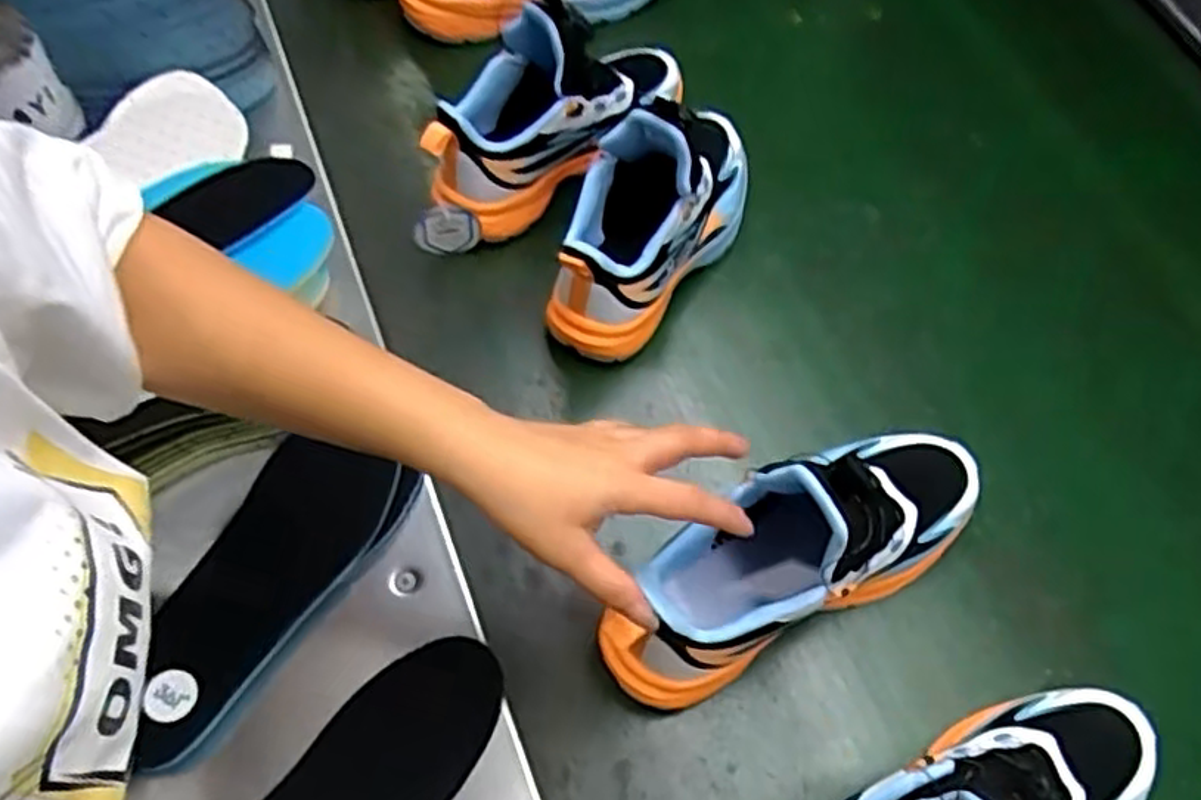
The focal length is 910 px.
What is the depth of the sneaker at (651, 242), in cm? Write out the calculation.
Edge pixels: (694, 108), (605, 362)
Actual span parallel to the image plane ≈ 18.8 cm
Apparent span = √((694 − 605)² + (362 − 108)²) = 269 px
Distance = focal length × actual span / apparent span = 910 × 18.8 / 269 = 63.6 cm
